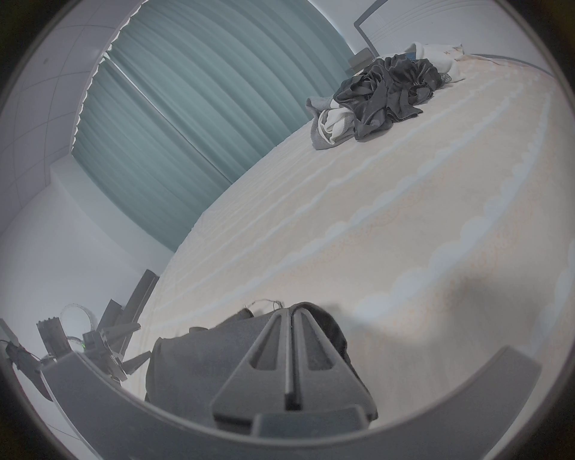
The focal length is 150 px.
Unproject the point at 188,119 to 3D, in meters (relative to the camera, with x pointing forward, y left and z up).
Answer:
(1.122, 0.932, 1.045)

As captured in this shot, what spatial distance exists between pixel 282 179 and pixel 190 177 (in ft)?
5.206

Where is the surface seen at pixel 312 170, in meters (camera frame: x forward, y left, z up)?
(0.286, -0.049, 0.116)

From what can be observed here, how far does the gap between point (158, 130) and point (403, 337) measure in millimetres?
2044

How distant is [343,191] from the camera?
18.1 centimetres

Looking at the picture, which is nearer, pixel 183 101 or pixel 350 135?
pixel 350 135

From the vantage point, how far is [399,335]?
0.063 metres

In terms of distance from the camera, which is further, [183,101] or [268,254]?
[183,101]

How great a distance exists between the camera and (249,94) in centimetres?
105.3

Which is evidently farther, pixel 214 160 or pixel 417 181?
pixel 214 160

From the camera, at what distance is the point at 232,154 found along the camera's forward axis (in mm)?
1380

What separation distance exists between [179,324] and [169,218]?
6.820ft

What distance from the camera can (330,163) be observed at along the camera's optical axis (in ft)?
0.837

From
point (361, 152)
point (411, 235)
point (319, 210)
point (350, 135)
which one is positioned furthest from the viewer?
point (350, 135)

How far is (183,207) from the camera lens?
1694mm

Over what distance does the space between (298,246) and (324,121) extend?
0.289 m

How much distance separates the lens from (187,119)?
1120 mm

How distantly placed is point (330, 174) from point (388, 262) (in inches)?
6.87

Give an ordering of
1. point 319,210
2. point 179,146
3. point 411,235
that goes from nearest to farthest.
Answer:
point 411,235, point 319,210, point 179,146

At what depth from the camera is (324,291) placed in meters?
0.114

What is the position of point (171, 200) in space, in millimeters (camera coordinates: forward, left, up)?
(1618, 1425, 366)

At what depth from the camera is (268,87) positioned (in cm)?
102.6

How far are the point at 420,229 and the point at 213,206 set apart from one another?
1187 mm
